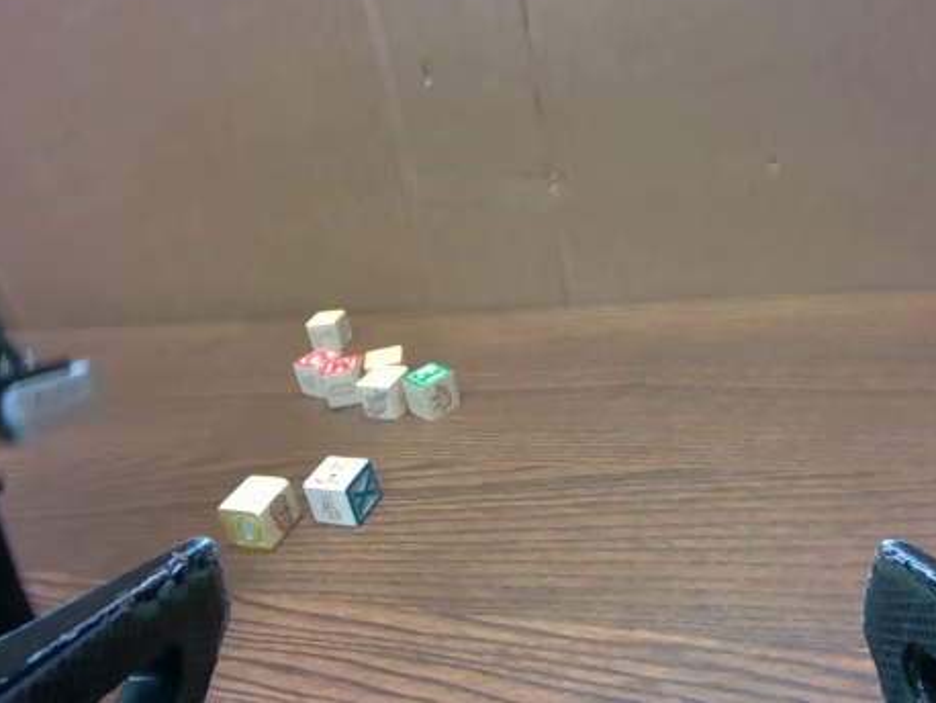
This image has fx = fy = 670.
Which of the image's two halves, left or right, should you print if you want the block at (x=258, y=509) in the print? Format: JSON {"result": "left"}
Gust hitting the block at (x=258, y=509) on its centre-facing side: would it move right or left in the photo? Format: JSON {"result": "left"}
